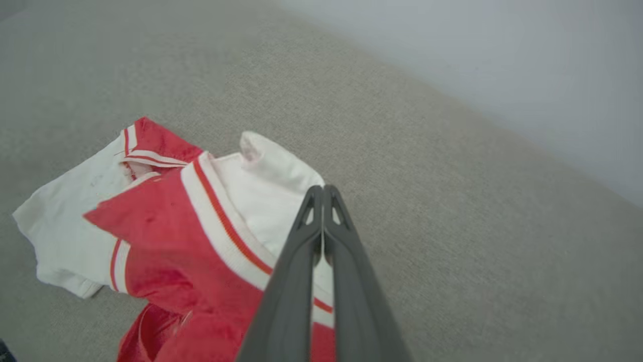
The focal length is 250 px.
Input: Which of these two is further from the camera: the point at (565, 283), the point at (428, 18)?
Output: point at (428, 18)
Input: how far away is the point at (525, 119) from the camera in this shot
[centimeters] Digits only.
Output: 42.5
Input: What's the range from the camera to the point at (381, 30) (centimeters)? Digits only.
Output: 46.7
